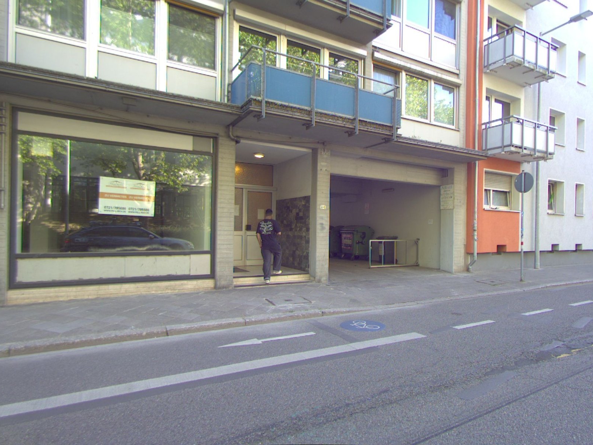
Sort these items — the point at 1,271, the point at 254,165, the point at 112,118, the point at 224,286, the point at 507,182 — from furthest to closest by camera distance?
1. the point at 507,182
2. the point at 254,165
3. the point at 224,286
4. the point at 112,118
5. the point at 1,271

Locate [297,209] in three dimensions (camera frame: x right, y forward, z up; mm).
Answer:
(48, 10112, 346)

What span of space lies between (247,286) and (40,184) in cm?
736

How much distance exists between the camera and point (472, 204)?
11868mm

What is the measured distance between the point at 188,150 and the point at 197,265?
2.44m

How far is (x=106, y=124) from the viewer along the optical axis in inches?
291

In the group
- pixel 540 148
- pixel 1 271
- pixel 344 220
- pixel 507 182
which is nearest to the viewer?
pixel 1 271

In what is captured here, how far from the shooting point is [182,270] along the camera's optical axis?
801 cm

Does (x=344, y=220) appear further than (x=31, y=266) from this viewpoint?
Yes

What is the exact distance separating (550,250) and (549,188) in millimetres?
2558

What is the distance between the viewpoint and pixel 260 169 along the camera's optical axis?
11.7 meters

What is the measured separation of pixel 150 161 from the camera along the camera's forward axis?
9.69 meters

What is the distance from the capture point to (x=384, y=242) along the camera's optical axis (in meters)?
14.1

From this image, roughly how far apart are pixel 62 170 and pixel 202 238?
30.1ft

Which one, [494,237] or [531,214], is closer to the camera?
[494,237]

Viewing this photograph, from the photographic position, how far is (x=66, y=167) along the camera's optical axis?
1388 cm

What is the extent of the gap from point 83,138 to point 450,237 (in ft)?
34.4

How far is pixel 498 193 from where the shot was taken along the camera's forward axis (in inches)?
542

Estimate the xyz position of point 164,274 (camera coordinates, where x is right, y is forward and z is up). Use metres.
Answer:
(-2.78, 7.86, -1.07)

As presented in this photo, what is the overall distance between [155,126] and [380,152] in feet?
19.4

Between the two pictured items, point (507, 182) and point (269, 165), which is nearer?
point (269, 165)

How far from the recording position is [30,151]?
7090 mm

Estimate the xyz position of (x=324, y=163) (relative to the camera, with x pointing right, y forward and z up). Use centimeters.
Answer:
(75, 953, 147)
